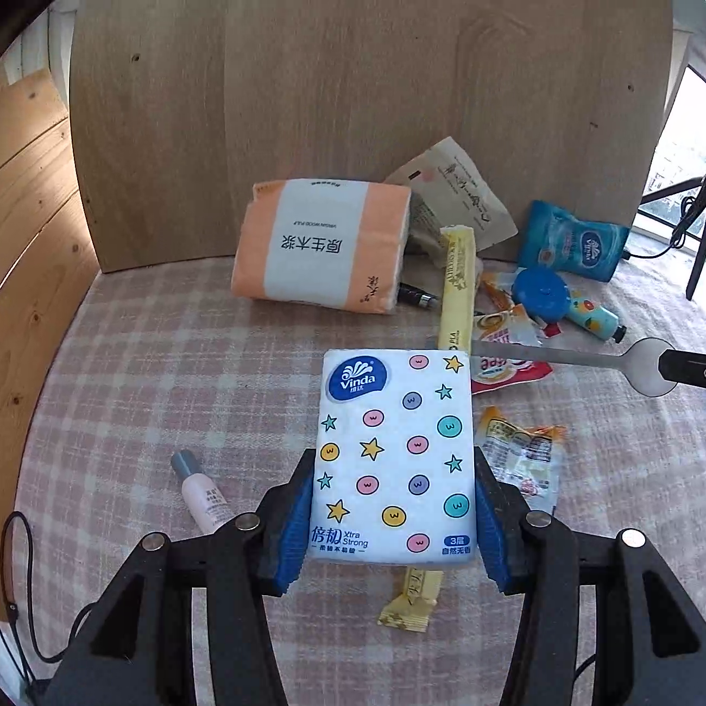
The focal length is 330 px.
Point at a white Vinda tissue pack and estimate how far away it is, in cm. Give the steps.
Pixel: (396, 451)
Edges: (315, 459), (472, 460)
Apparent size = √((472 − 315)² + (460 − 459)²) = 157 px
True size ≈ 4.7 cm
Distance from the camera = focal length × true size / apparent size = 330 × 4.7 / 157 = 9.9 cm
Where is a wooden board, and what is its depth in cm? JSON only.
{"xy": [345, 109], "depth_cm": 18.5}
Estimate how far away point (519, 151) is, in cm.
21.1
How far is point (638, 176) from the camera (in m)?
0.216
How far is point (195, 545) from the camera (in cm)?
6.6
